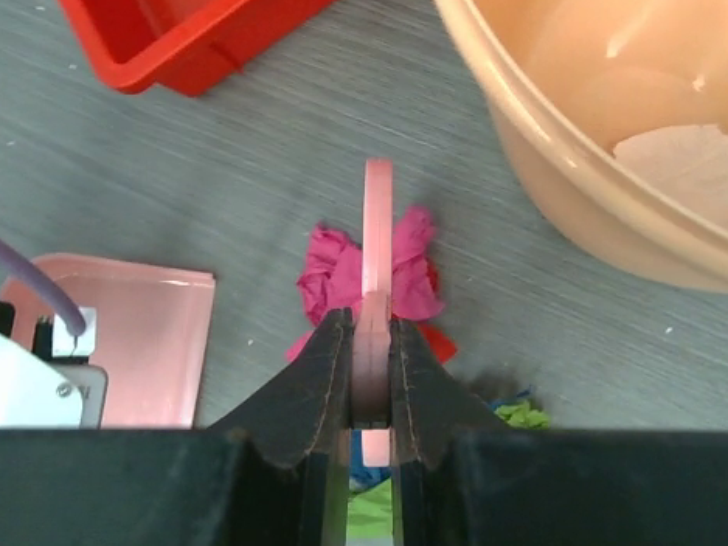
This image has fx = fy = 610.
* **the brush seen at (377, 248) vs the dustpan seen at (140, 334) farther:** the dustpan
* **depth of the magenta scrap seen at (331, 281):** 368mm
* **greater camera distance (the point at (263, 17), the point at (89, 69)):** the point at (89, 69)
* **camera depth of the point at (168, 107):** 414mm
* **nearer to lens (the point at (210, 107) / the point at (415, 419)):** the point at (415, 419)
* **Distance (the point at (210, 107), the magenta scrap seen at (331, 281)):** 147mm
